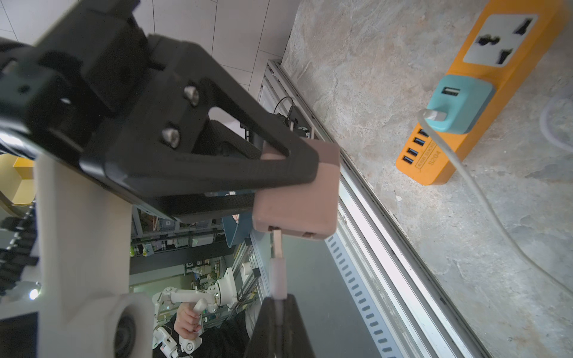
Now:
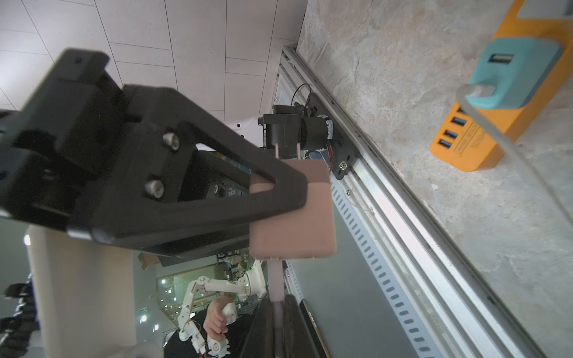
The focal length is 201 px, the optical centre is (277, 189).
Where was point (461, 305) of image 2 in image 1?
[419, 306]
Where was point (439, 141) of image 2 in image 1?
[403, 158]
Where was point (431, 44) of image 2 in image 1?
[398, 74]
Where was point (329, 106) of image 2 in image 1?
[309, 119]
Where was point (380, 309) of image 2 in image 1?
[349, 313]
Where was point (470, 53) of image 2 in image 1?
[429, 86]
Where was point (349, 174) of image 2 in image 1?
hidden
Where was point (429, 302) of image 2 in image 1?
[392, 304]
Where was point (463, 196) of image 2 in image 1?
[422, 207]
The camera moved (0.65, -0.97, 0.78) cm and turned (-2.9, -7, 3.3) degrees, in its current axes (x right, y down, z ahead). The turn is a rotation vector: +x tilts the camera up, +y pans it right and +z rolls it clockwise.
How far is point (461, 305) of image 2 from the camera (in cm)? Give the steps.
In image 1: (419, 306)
Lens distortion: small, but non-square pixels can throw off triangulation
Depth by eye: about 24.1 cm
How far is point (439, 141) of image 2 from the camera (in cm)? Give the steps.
In image 1: (403, 158)
Lens distortion: small
Corrected for the turn = (403, 158) rotated by (2.9, 7, -3.3) degrees = (439, 135)
Disparity in y = 135 - 141 = -6 px, too small to triangulate
Depth by eye: about 21.9 cm
